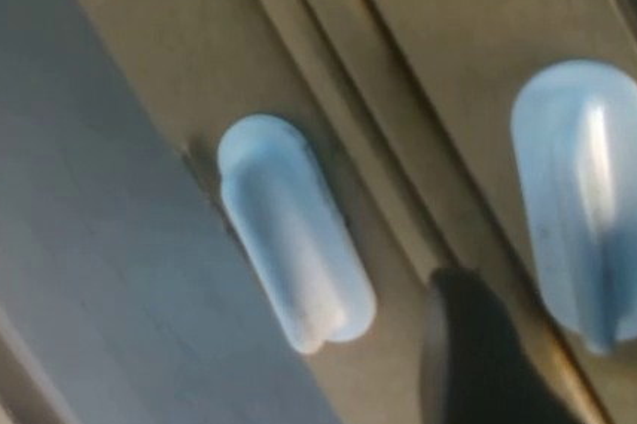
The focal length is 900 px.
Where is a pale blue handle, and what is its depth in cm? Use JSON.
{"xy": [590, 194], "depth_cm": 10.8}
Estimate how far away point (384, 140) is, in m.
0.12
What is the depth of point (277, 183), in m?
0.12
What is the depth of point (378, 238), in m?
0.13
